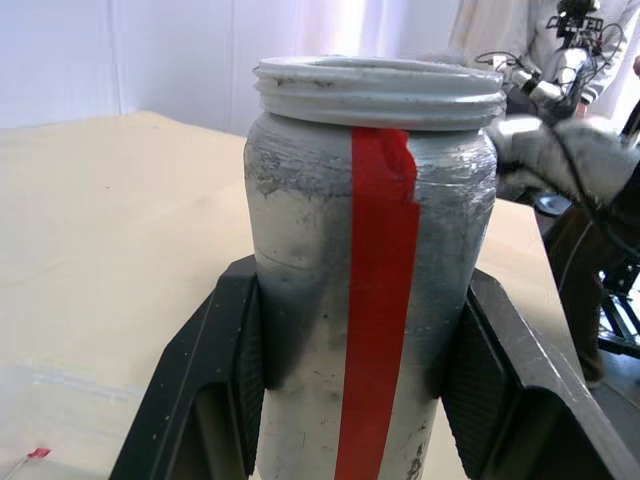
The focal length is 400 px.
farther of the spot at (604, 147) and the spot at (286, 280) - The spot at (604, 147)
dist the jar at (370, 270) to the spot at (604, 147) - 12.8 inches
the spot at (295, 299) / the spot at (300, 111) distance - 1.2 inches
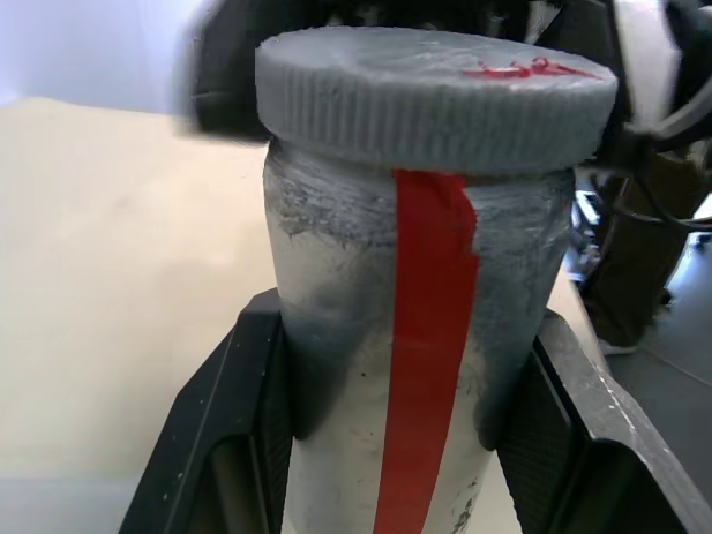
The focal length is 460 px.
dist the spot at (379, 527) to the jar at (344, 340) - 1.6 inches
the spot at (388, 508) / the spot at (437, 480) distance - 0.4 inches
